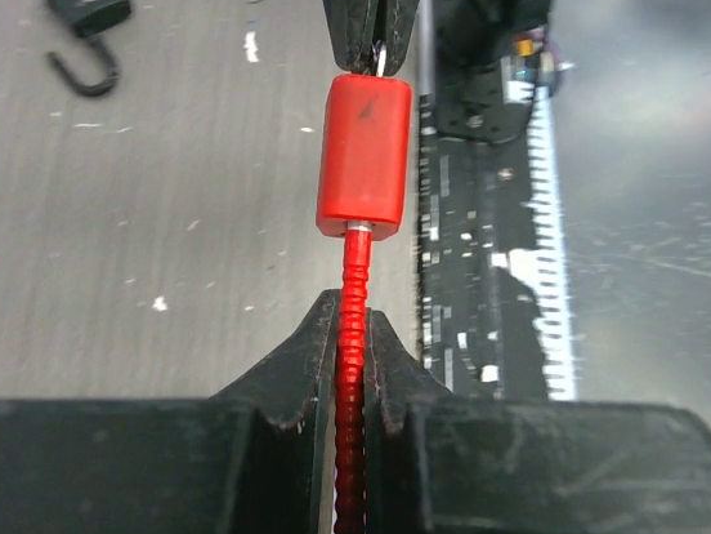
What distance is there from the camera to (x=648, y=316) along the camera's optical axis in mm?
447

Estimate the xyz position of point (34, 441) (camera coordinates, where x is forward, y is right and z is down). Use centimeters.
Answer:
(3.3, -2.1, 1.2)

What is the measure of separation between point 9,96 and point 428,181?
338 mm

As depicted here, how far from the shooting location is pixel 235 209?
394 mm

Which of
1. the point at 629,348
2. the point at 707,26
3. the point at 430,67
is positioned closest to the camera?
the point at 629,348

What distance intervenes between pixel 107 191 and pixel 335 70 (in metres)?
0.219

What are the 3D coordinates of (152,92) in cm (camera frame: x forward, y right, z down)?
(40.5, -16.5, -14.2)

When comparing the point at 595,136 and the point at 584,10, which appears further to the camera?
the point at 584,10

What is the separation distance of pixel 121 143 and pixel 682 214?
1.674 feet

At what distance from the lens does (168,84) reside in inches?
16.14

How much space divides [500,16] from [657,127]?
9.36 inches

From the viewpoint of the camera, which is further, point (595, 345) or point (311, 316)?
point (595, 345)

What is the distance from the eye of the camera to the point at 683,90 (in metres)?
0.532

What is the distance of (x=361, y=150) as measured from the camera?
10.2 cm

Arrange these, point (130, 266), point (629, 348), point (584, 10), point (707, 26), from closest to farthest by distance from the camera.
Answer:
point (130, 266) < point (629, 348) < point (584, 10) < point (707, 26)

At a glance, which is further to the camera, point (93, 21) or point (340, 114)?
point (93, 21)

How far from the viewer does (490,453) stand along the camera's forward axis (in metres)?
0.033

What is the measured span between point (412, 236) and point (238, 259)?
0.468 feet

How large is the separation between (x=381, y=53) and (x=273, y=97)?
329mm

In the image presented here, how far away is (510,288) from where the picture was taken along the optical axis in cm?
42.6

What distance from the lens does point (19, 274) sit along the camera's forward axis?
1.142ft

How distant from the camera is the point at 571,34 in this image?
520mm

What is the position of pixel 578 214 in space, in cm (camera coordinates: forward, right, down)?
(46.0, 20.4, -4.8)
